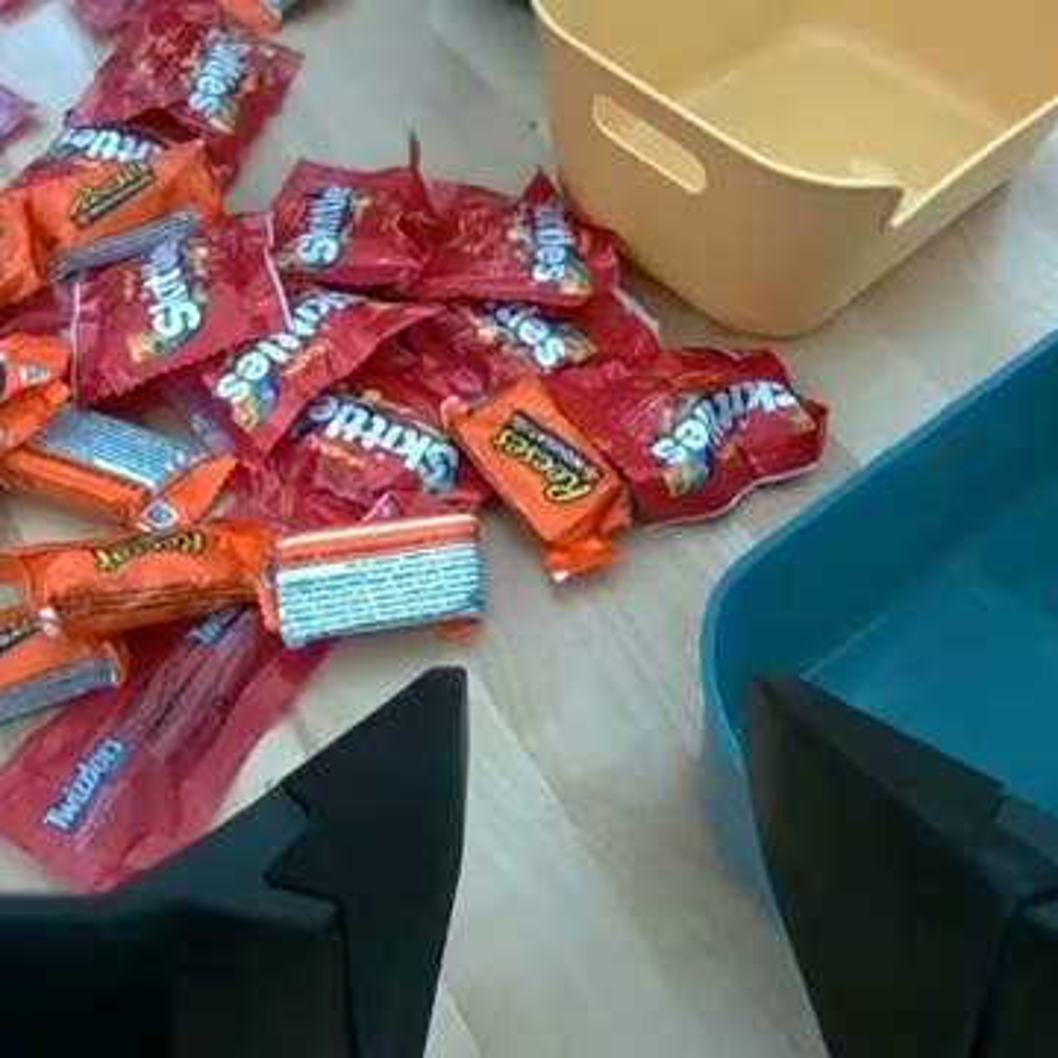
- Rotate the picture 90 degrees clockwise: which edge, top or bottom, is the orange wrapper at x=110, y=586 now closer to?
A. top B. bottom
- A
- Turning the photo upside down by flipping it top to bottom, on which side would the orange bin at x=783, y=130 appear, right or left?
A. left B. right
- B
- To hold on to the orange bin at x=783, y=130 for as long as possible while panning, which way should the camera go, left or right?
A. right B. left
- A
